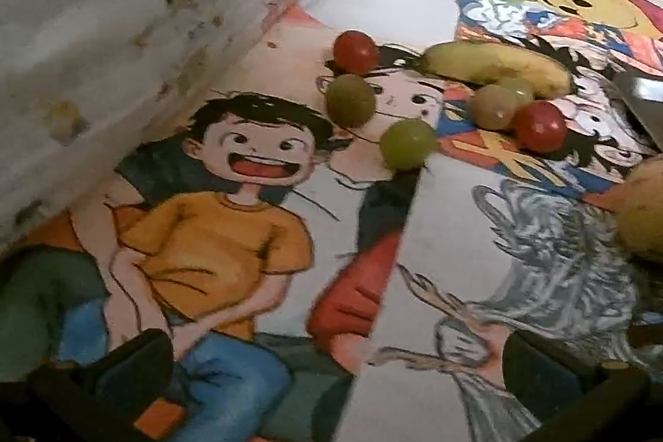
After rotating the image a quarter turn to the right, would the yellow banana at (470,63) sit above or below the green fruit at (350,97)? below
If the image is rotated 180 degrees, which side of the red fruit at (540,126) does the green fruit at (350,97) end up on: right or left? right
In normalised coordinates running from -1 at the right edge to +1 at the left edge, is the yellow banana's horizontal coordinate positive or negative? negative
